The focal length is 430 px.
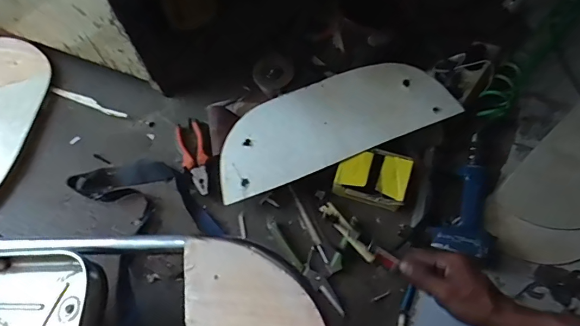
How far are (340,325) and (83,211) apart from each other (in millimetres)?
473

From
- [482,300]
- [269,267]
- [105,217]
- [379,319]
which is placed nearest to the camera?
[269,267]

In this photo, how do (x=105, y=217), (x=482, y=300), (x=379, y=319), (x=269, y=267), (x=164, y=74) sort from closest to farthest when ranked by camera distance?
(x=269, y=267)
(x=482, y=300)
(x=379, y=319)
(x=105, y=217)
(x=164, y=74)

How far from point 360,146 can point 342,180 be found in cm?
7.3

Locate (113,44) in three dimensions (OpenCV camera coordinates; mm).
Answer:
(-309, -208, 749)

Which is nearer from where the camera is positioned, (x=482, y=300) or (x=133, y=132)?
(x=482, y=300)

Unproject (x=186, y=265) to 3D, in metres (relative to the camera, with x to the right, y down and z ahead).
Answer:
(-0.111, 0.110, 0.459)

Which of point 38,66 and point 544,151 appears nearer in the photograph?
point 544,151

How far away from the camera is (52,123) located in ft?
2.718

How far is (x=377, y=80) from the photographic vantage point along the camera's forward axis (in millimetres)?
783

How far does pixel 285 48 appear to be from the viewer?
90.5 cm

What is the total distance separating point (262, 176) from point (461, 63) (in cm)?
45.5

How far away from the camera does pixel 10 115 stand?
2.692 ft

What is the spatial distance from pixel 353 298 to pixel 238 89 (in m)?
0.461

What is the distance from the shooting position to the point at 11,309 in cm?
49.3

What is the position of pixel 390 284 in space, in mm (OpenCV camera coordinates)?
(161, 195, 683)

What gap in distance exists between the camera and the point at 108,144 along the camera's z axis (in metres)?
0.808

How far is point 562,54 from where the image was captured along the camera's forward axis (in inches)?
34.86

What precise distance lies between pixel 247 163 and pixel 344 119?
187 millimetres

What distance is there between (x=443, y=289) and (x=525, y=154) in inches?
16.17

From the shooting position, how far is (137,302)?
660mm

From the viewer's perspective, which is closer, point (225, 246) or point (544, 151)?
point (225, 246)

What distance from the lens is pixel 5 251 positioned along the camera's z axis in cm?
51.5
